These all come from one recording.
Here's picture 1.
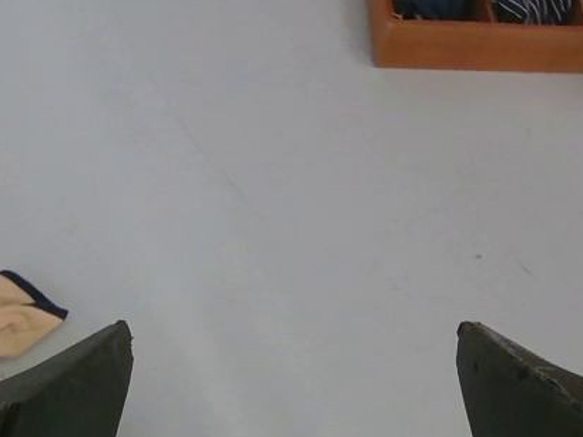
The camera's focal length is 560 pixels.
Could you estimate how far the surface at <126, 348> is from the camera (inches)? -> approximately 5.7in
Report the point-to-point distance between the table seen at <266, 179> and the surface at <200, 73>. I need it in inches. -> approximately 4.6in
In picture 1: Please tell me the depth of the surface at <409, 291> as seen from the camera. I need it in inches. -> approximately 15.7in
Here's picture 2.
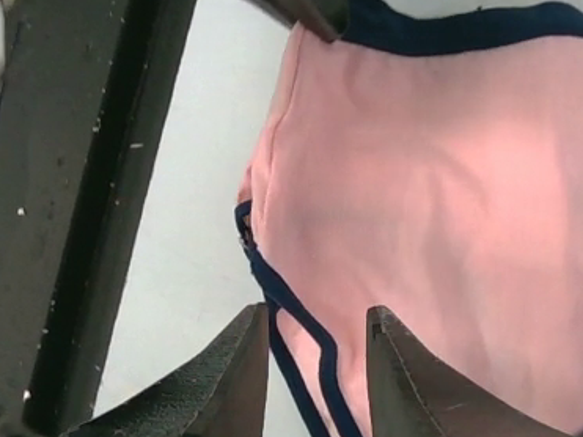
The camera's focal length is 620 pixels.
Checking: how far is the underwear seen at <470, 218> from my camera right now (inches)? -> approximately 9.4in
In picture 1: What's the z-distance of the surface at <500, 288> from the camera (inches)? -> approximately 15.9in
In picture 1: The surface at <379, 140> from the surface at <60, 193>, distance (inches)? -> approximately 9.8in
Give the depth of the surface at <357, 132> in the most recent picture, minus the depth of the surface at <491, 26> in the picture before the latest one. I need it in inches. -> -8.0in
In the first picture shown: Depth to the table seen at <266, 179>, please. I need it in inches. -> approximately 17.0in
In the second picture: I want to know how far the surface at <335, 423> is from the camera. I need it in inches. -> approximately 9.5in
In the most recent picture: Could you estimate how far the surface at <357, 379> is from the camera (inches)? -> approximately 9.4in
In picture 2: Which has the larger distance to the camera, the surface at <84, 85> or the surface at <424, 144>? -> the surface at <84, 85>
